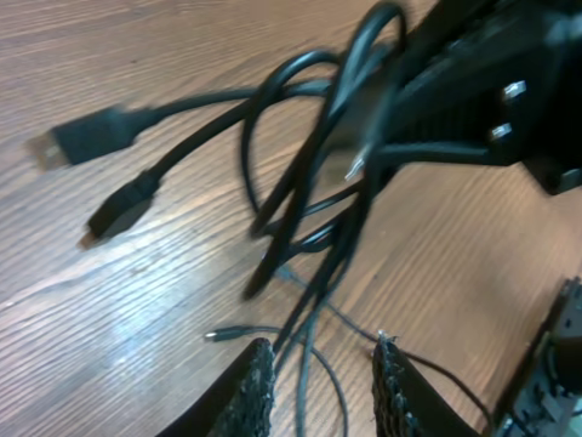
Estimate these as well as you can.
Which is further into the scene, the point at (509, 153) or the point at (422, 259)?
A: the point at (422, 259)
B: the point at (509, 153)
A: the point at (422, 259)
quick check: the point at (224, 298) or the point at (418, 335) closer to cam?
A: the point at (418, 335)
B: the point at (224, 298)
B: the point at (224, 298)
What's the depth of the point at (275, 279) in this frame?
A: 21.4 cm
B: 38.0 cm
C: 67.5 cm
D: 119.8 cm
B: 38.0 cm
how far away is the point at (534, 384) from the camera in this shot
A: 63.3 cm
B: 40.7 cm
B: 40.7 cm
Estimate the real-world distance between the point at (509, 153) and the point at (534, 384).
A: 37.4 cm
B: 18.0 cm
C: 77.8 cm
A: 37.4 cm
How far does the point at (417, 308) lie from the point of view of this shot?
A: 42.5 cm
B: 78.9 cm
A: 42.5 cm
From the point at (418, 335), how far is the point at (422, 259)?
A: 18.3 cm
B: 8.9 cm
B: 8.9 cm
Checking: how far is the point at (275, 279) from the point at (224, 298)?
A: 2.6 cm
B: 5.1 cm
B: 5.1 cm
